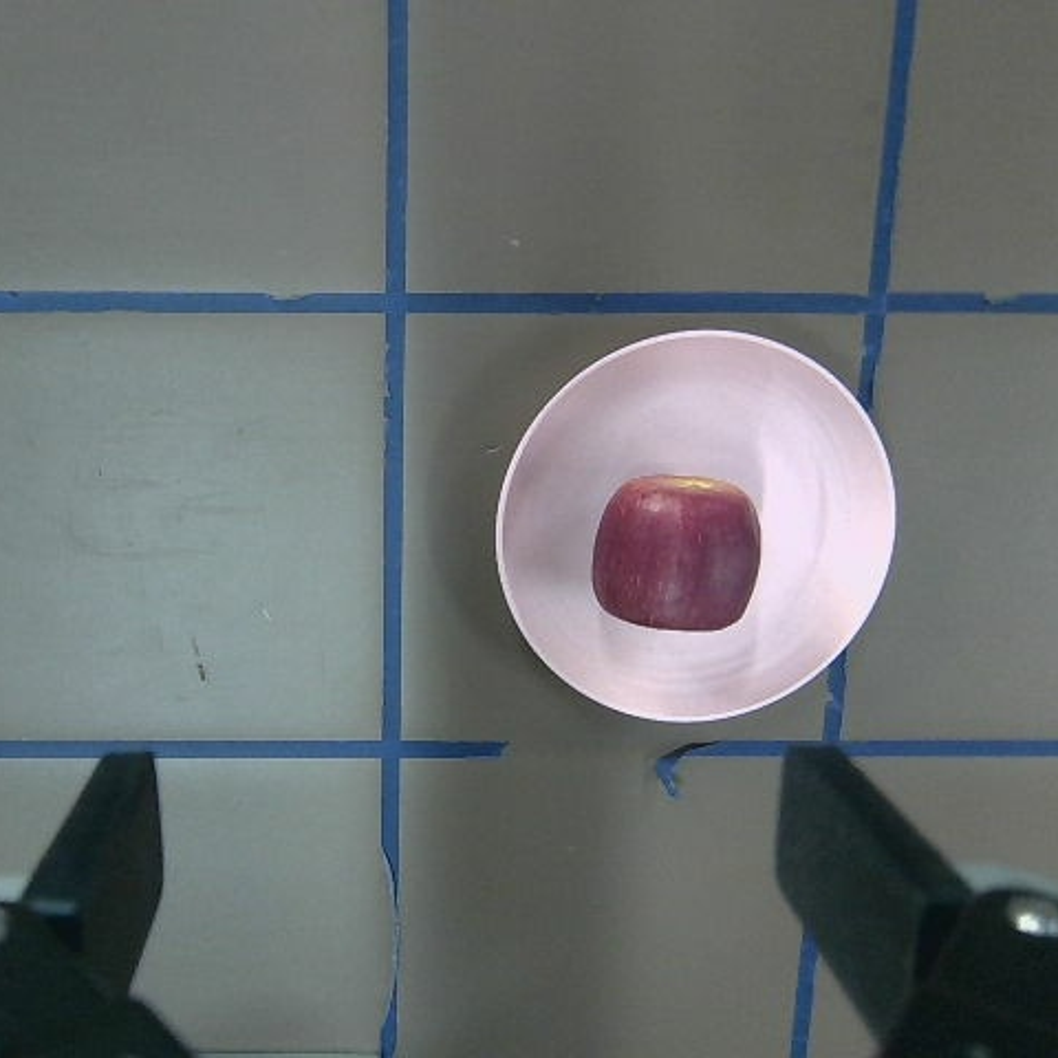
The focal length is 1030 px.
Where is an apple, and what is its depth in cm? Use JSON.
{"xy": [675, 560], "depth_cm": 45.6}
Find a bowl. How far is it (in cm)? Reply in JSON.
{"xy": [730, 406], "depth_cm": 50.6}
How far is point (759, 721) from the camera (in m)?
0.55
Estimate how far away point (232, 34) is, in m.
0.48
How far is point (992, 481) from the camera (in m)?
0.52
